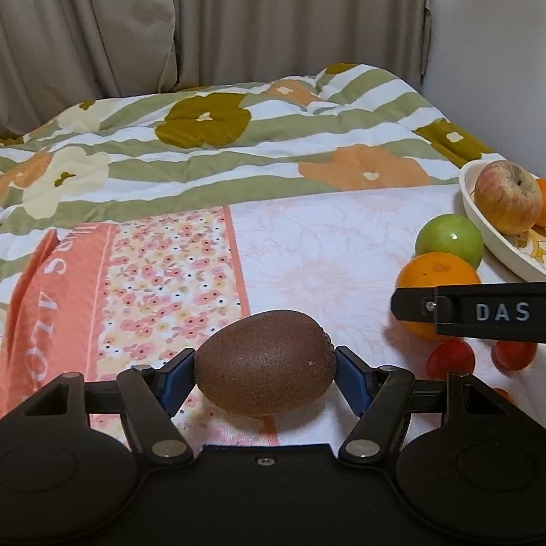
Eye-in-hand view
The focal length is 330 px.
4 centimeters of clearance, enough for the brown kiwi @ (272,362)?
no

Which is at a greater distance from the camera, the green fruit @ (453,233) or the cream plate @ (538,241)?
the cream plate

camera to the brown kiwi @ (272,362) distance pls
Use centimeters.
about 12.8 centimeters

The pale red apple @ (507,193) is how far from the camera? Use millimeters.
about 220 millimeters

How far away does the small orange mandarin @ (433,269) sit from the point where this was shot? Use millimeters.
about 182 millimeters

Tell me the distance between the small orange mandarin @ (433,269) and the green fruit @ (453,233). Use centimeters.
about 4.3 centimeters

